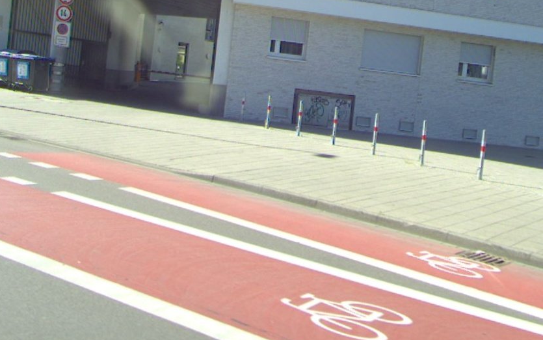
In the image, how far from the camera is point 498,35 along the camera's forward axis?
2267 cm

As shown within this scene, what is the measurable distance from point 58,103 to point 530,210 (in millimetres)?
15407

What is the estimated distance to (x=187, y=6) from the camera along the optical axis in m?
29.1

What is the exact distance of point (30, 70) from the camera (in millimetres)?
22969

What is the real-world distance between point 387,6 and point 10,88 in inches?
556

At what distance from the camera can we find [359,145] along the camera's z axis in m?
17.5

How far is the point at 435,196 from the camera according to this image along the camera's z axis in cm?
1043

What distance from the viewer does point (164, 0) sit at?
2767 centimetres

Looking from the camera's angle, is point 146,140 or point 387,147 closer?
point 146,140

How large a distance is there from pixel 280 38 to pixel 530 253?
16.1 metres

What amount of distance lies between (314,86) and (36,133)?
11.1 m

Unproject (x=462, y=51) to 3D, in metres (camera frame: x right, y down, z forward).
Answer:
(7.05, -4.20, 23.36)

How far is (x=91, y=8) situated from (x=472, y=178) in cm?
2229

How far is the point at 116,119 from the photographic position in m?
17.6

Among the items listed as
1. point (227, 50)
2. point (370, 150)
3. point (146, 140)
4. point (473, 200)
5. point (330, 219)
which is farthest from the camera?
point (227, 50)

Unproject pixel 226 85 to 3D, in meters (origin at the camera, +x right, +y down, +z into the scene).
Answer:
(-1.57, -2.86, 22.37)

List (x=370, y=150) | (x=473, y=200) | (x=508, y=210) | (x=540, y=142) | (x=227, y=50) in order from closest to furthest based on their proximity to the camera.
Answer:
(x=508, y=210) → (x=473, y=200) → (x=370, y=150) → (x=227, y=50) → (x=540, y=142)

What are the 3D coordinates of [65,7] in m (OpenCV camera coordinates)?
(-7.67, -5.81, 23.46)

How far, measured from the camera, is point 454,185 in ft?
38.5

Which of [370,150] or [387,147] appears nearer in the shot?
[370,150]

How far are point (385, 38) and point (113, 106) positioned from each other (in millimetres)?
9882

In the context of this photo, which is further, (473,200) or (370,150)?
(370,150)

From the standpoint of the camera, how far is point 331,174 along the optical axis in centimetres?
1171
